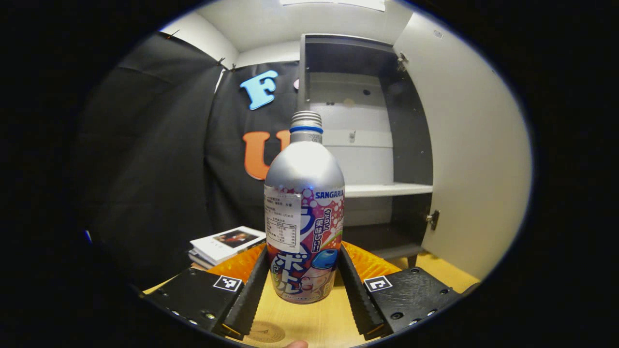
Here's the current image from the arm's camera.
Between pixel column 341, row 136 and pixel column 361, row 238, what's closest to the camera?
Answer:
pixel column 361, row 238
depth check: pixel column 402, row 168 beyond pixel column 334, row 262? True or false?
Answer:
true
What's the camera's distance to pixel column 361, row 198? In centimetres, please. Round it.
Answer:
~54 cm
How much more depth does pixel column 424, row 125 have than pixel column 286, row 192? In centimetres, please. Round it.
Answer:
~24 cm
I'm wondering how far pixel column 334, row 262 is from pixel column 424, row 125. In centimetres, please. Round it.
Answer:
~46 cm
